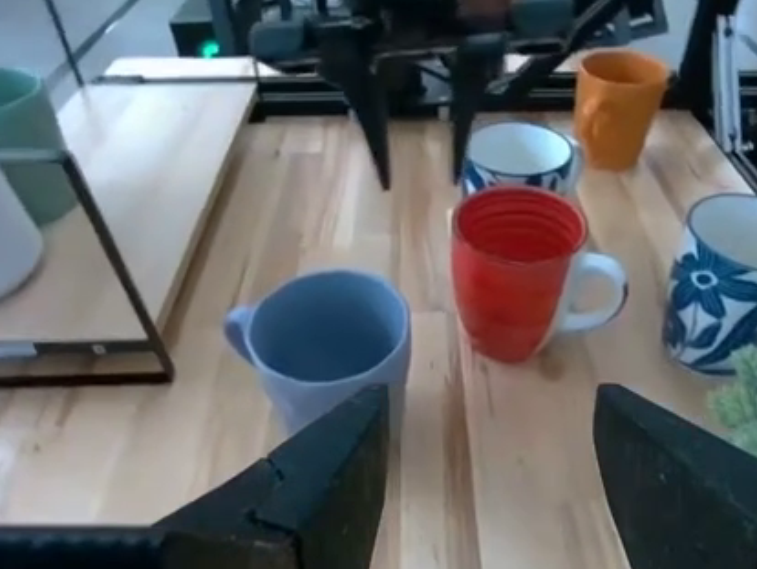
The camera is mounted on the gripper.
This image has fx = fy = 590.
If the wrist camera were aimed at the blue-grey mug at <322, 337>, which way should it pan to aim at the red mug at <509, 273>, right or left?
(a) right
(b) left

a

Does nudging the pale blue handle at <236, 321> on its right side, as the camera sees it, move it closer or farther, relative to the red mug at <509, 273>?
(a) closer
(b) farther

b

